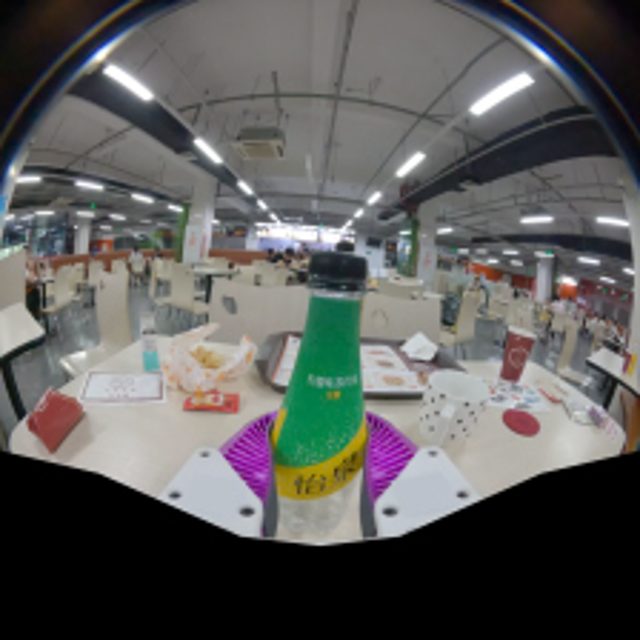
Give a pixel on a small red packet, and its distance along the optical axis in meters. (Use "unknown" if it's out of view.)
<210, 401>, 0.32 m
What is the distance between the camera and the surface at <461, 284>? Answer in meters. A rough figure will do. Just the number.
5.77
